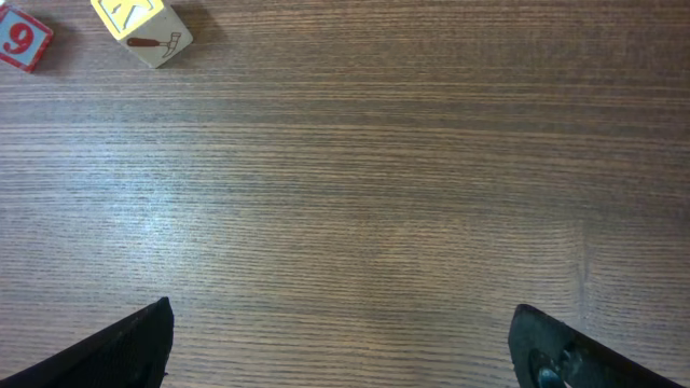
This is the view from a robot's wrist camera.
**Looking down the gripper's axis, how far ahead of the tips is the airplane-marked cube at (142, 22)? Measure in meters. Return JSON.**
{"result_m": 0.119}

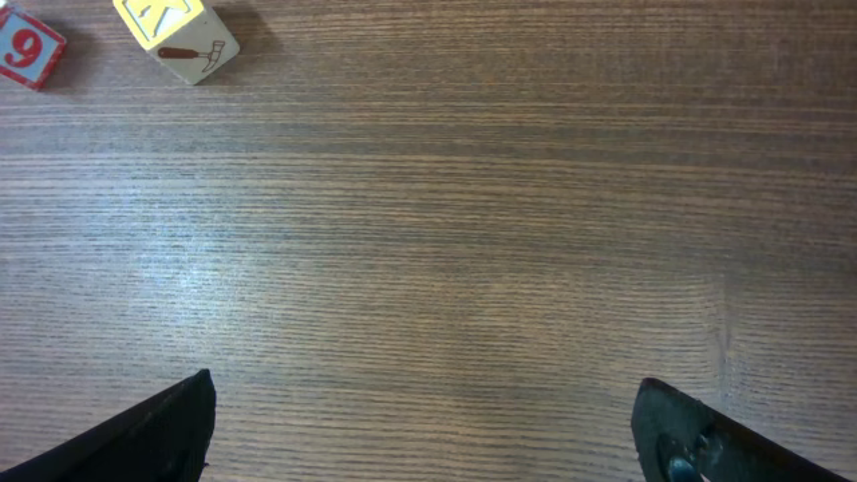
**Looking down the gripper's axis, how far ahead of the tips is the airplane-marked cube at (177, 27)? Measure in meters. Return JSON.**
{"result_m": 0.119}

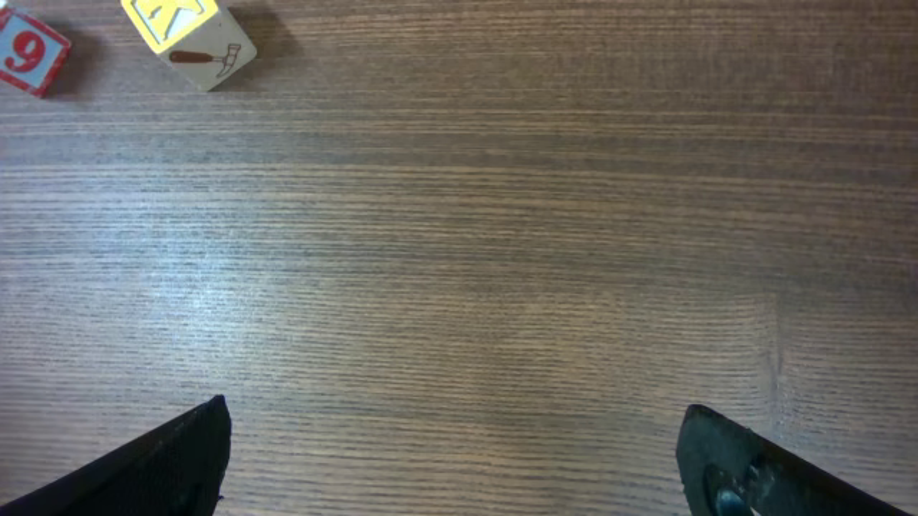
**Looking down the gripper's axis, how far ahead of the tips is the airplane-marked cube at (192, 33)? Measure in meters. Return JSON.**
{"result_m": 0.120}

